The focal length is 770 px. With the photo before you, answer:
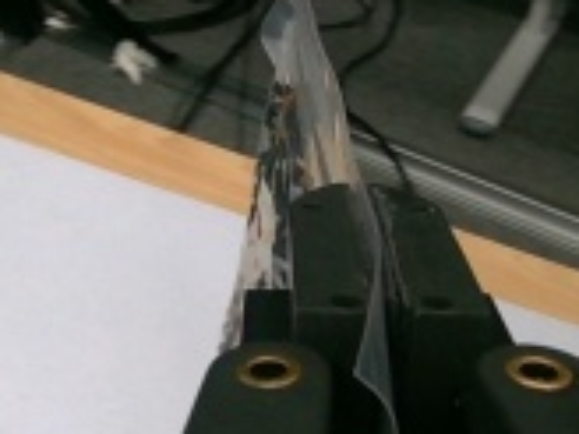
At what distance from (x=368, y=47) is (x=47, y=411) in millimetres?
1327

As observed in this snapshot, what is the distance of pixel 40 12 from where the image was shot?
1.660 meters

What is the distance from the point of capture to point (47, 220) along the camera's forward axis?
52.2cm

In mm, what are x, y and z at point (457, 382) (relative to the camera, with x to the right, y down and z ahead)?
(17, 17, 79)

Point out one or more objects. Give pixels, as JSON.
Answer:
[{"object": "thin film", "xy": [301, 153]}]

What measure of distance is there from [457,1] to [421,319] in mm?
1766

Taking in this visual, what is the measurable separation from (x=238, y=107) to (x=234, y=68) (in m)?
0.117

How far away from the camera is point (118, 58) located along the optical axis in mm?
1610

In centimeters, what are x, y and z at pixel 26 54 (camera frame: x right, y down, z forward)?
(-56.6, -35.0, 165.4)

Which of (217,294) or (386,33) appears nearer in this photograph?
(217,294)

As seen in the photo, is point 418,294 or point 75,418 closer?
point 418,294

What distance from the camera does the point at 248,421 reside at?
0.066 metres

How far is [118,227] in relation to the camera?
1.693 feet

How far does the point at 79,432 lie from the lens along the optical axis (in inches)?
16.67

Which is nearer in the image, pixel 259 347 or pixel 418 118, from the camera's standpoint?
pixel 259 347

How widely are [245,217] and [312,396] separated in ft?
1.479

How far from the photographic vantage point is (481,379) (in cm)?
7.2

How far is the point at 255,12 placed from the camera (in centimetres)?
172.5
